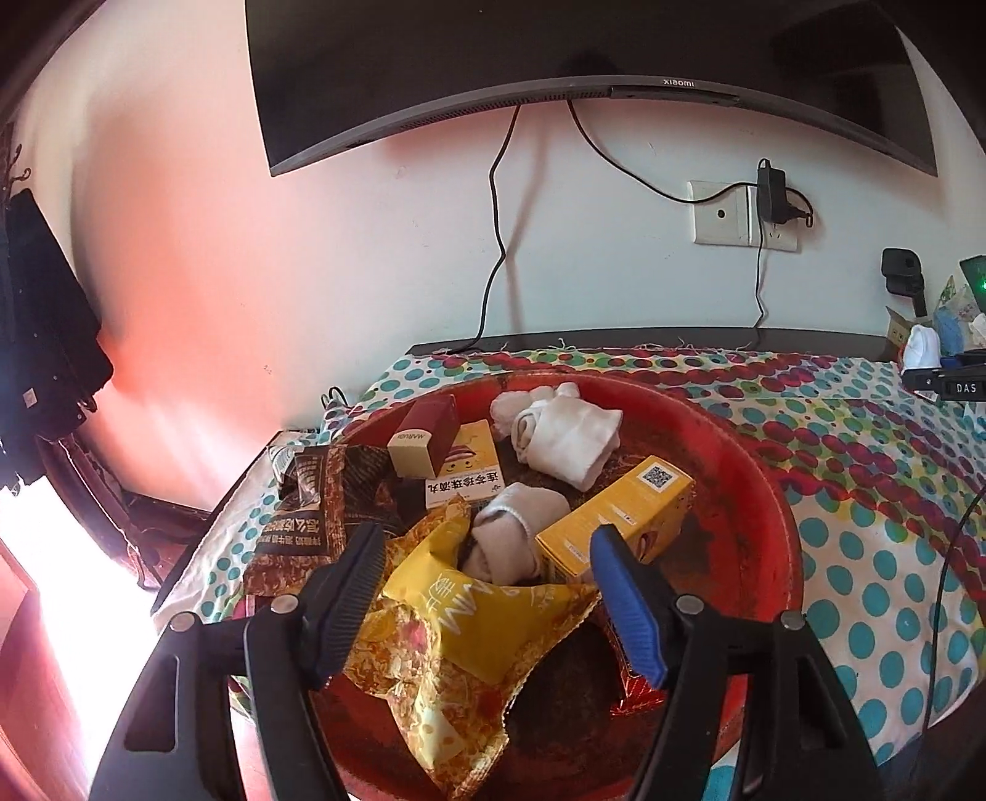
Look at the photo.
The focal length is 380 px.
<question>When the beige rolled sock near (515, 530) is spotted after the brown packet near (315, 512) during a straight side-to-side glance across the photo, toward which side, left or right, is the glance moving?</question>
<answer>right</answer>
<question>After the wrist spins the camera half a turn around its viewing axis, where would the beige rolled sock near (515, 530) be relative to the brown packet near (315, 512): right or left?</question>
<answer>left</answer>
